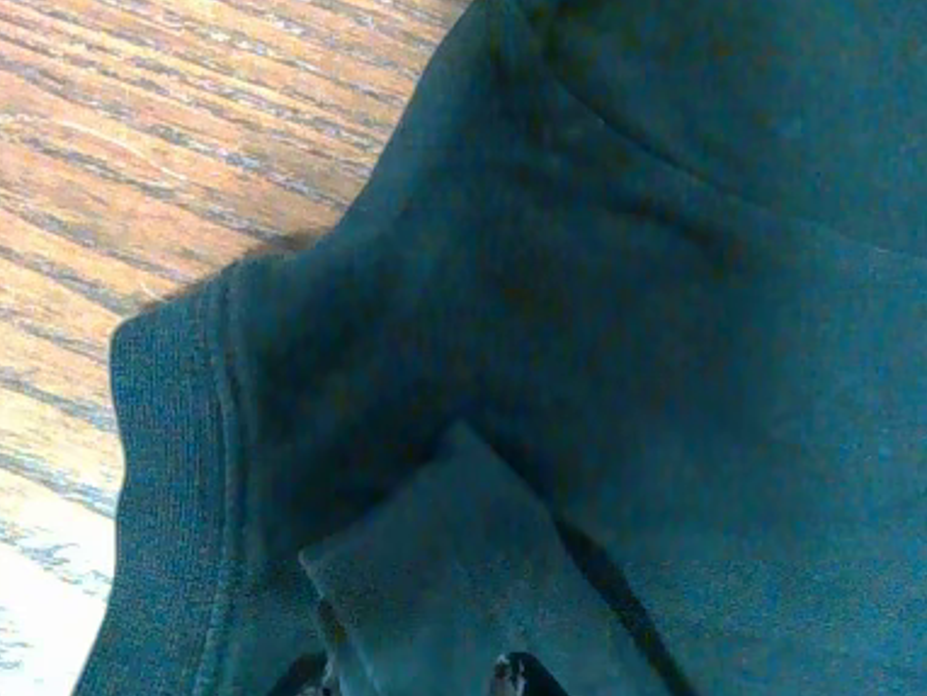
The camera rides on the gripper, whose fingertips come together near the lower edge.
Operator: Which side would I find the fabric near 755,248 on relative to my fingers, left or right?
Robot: right
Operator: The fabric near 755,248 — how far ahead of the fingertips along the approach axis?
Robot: 2.6 inches
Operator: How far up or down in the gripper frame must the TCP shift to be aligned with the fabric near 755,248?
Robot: 1.5 inches up
